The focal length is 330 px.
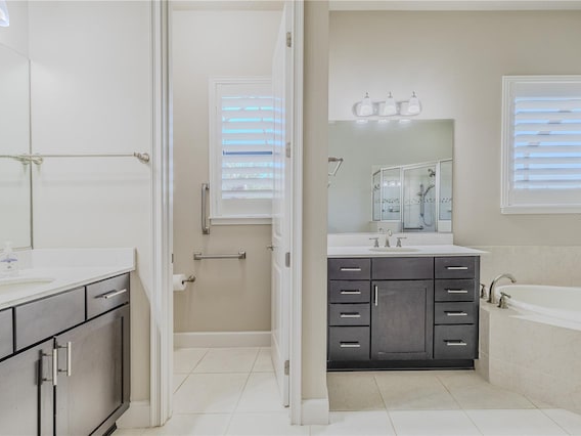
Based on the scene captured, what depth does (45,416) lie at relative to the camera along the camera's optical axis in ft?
4.12

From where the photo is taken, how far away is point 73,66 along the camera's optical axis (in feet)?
5.77

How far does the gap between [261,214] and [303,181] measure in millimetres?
1156

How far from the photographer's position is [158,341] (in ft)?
5.92

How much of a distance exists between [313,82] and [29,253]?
1.76 metres

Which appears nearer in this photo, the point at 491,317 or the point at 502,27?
the point at 491,317

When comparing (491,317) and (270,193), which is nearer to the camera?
(491,317)

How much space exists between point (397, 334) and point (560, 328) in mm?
975

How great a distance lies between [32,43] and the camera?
68.9 inches

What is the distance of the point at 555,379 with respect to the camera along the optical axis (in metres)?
2.05

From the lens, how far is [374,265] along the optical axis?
2488mm

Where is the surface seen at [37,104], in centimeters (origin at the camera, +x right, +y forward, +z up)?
(-134, 176, 60)

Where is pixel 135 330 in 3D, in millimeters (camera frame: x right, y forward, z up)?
(-844, 1812, -610)

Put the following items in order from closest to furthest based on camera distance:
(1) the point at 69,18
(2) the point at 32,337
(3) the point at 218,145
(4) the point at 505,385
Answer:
1. (2) the point at 32,337
2. (1) the point at 69,18
3. (4) the point at 505,385
4. (3) the point at 218,145

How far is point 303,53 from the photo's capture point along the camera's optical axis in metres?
1.80

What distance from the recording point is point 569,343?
202cm

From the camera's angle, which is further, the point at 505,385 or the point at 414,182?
the point at 414,182

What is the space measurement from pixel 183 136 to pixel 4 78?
135cm

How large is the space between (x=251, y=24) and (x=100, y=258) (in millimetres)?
2301

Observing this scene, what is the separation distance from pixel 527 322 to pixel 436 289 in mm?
572

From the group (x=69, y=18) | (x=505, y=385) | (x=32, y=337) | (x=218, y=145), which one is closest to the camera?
(x=32, y=337)

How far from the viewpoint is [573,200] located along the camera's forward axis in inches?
120

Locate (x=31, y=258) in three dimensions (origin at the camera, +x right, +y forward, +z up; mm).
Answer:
(-1367, 1750, -213)
